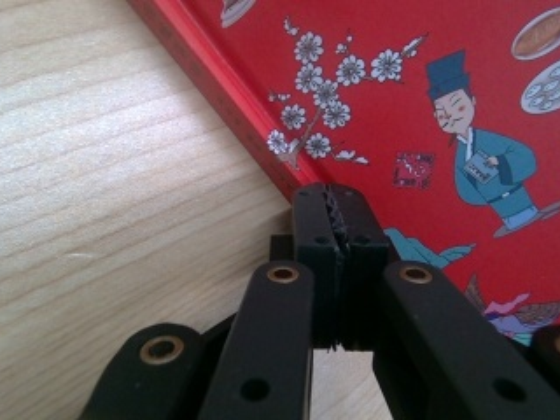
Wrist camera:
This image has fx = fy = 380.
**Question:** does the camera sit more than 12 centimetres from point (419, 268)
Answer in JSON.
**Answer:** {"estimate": false}

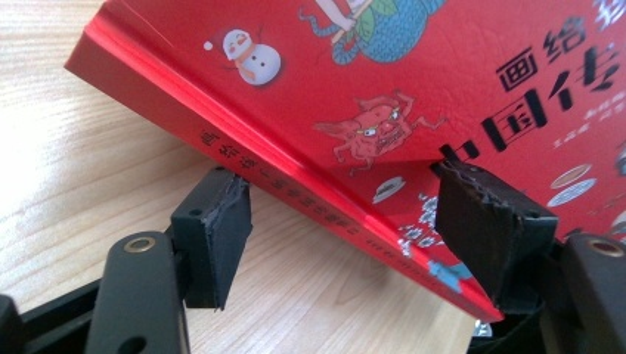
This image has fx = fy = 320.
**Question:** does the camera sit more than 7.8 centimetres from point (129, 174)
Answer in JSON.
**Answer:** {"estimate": true}

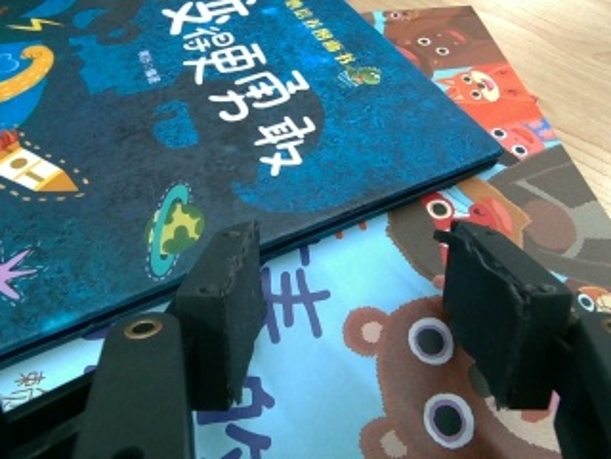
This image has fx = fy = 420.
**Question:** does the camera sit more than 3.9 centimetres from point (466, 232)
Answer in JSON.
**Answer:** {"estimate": true}

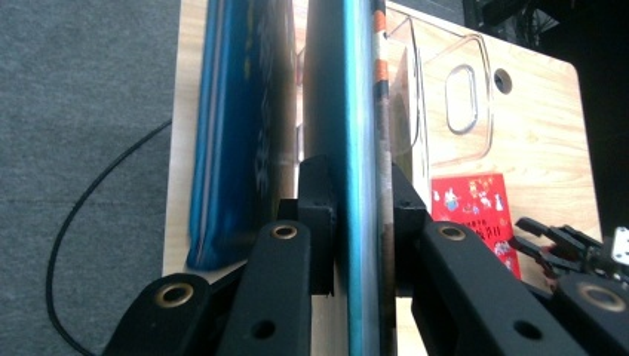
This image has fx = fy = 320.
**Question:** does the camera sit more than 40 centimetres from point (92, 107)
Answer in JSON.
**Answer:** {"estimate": true}

